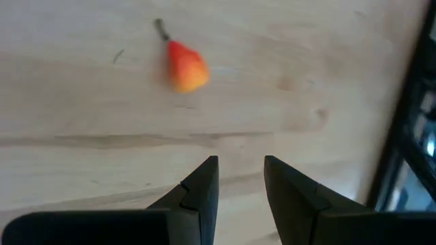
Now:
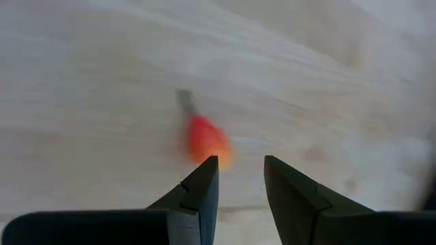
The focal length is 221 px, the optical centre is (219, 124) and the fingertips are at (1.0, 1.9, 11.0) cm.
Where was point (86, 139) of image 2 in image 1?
[73, 68]
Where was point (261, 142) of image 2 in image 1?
[236, 71]
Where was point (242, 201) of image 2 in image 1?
[227, 127]
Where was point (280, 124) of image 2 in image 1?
[249, 54]
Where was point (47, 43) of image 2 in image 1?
out of view
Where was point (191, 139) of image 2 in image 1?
[171, 66]
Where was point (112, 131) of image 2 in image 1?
[97, 60]
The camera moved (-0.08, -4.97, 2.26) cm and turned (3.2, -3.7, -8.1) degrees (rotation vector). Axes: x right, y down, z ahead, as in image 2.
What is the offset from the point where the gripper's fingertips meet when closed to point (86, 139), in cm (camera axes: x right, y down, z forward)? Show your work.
Same point in image 1: (73, 68)
Lens distortion: small
With the camera's turn undone = (73, 68) rotated by (-3.2, 3.7, 8.1) degrees = (102, 65)
Disparity in y = 65 - 139 = -74 px
Pixels from centre = 65 - 124 = -59 px
Depth = (focal length · move down - pixels from centre · move ahead) / disparity = (221 · (-4.97) - (-59) · 2.26) / (-74) = (-1098.37 - (-133.34)) / (-74) = -965.03 / (-74) = 13.0 cm
Right of the camera = (x - centre x) · depth / focal length = (86 - 219) · 13.0 / 221 = -7.8 cm
Down from the camera = (y - centre y) · depth / focal length = (139 - 124) · 13.0 / 221 = 0.9 cm
From the fingertips = (right, down, depth) - fingertips = (-7.8, 0.9, 13.0) - (1.0, 1.9, 11.0) = (-8.8, -1.0, 2.0) cm
Would closing now pinch that exact spot? no
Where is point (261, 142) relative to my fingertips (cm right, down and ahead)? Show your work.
Same point in image 1: (236, 71)
Lens distortion: small
With the camera's turn undone = (236, 71) rotated by (-3.2, 3.7, 8.1) degrees = (257, 87)
Disparity in y = 87 - 142 = -55 px
Pixels from centre = 87 - 124 = -37 px
Depth = (focal length · move down - pixels from centre · move ahead) / disparity = (221 · (-4.97) - (-37) · 2.26) / (-55) = (-1098.37 - (-83.62)) / (-55) = -1014.75 / (-55) = 18.4 cm
Right of the camera = (x - centre x) · depth / focal length = (261 - 219) · 18.4 / 221 = 3.5 cm
Down from the camera = (y - centre y) · depth / focal length = (142 - 124) · 18.4 / 221 = 1.5 cm
From the fingertips = (right, down, depth) - fingertips = (3.5, 1.5, 18.4) - (1.0, 1.9, 11.0) = (2.5, -0.4, 7.4) cm
Would closing now pinch that exact spot? no
